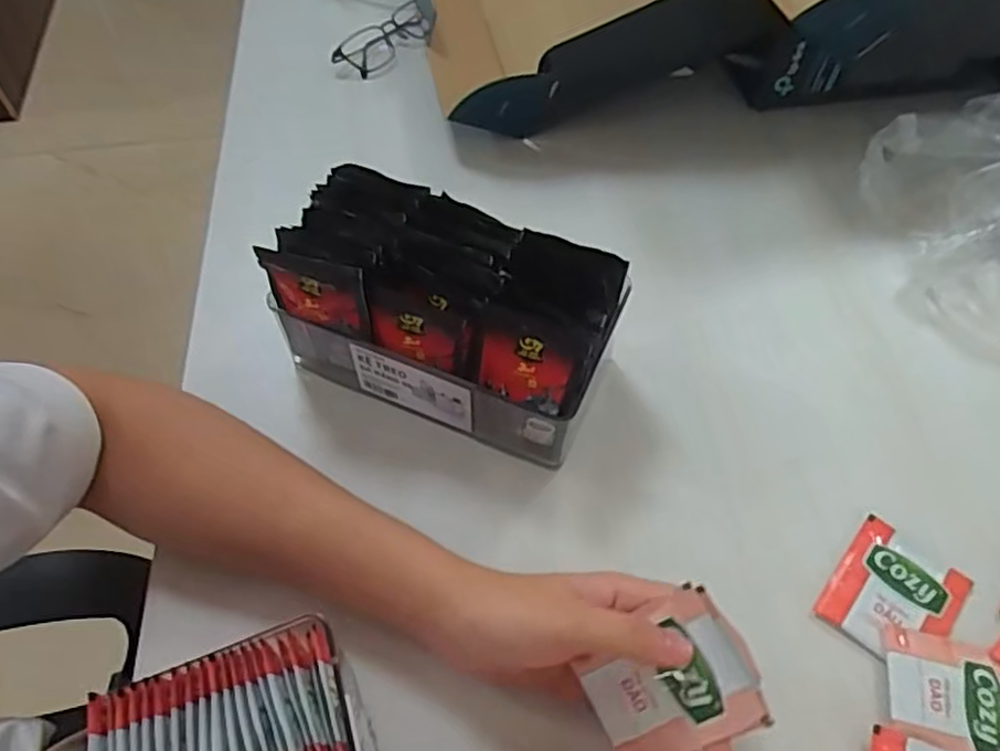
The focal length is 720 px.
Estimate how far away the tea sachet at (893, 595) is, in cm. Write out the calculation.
Edges: (839, 562), (949, 635)
True size ≈ 7.6 cm
Size in pixels = √((949 - 839)² + (635 - 562)²) = 132 px
Distance from the camera = focal length × true size / size in pixels = 720 × 7.6 / 132 = 41.5 cm
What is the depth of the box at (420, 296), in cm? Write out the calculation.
Edges: (254, 247), (593, 382)
True size ≈ 23.6 cm
Size in pixels = √((593 - 254)² + (382 - 247)²) = 365 px
Distance from the camera = focal length × true size / size in pixels = 720 × 23.6 / 365 = 46.6 cm
